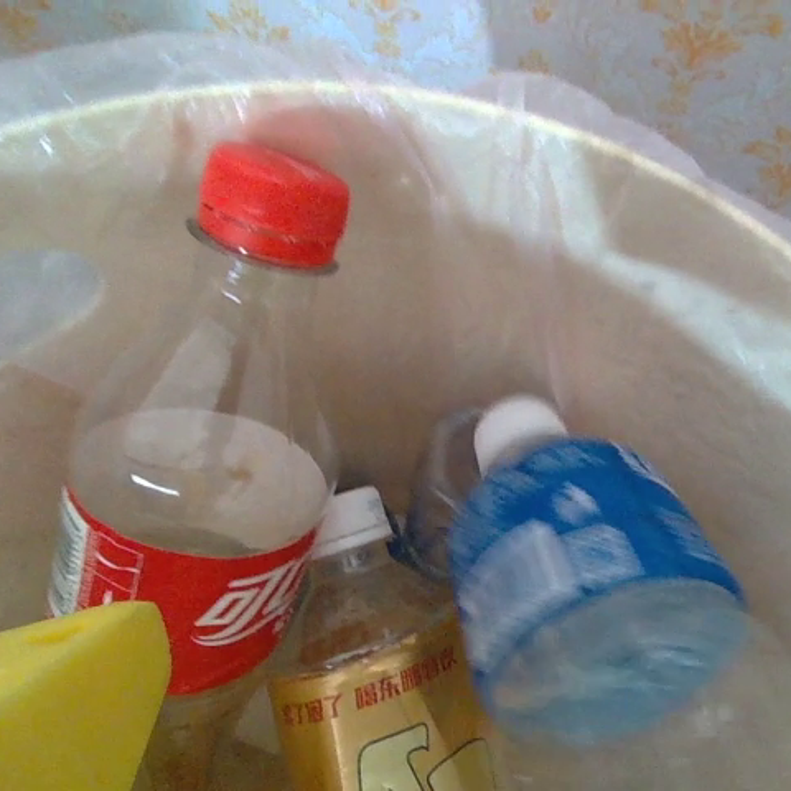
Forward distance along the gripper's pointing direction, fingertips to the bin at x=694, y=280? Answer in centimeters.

7.0

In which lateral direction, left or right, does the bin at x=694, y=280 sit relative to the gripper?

right

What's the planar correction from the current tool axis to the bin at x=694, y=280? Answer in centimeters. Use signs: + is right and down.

[4.6, -3.2]

